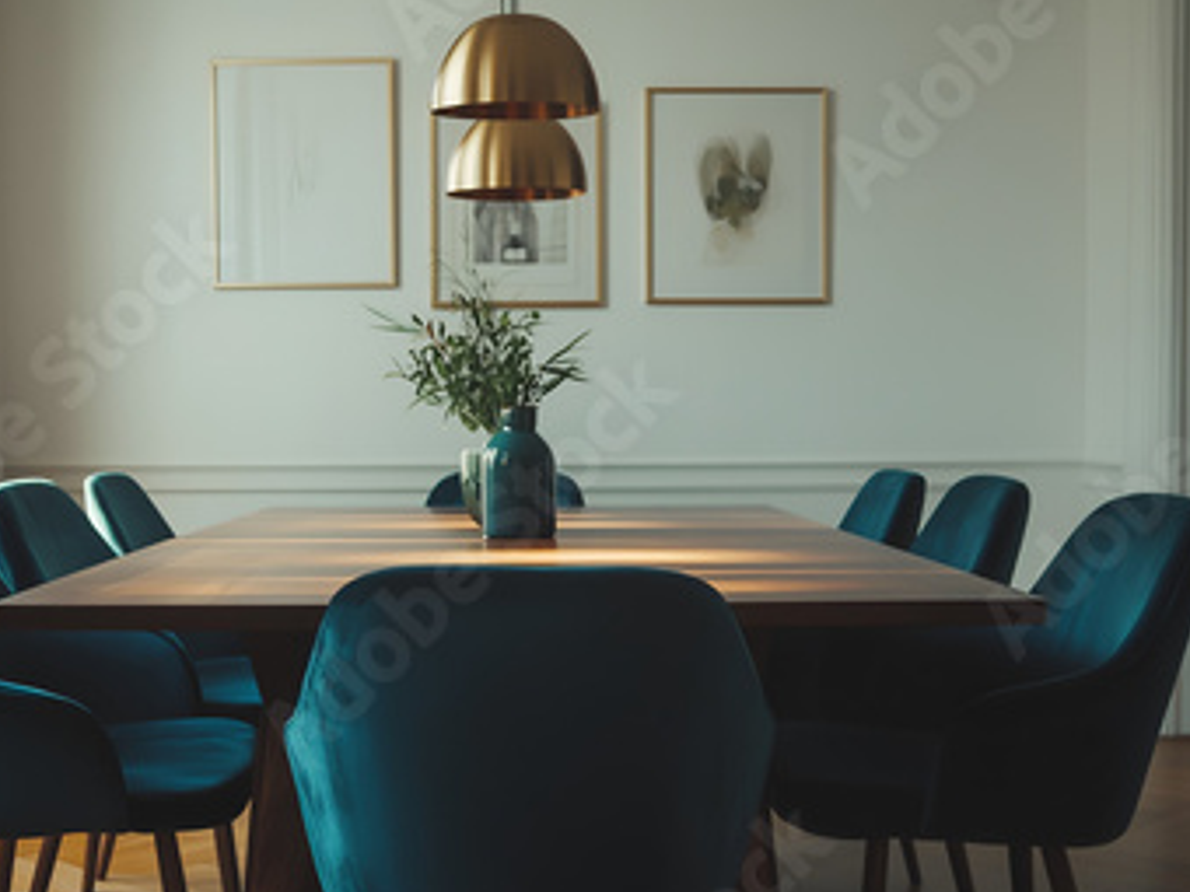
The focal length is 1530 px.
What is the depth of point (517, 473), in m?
3.035
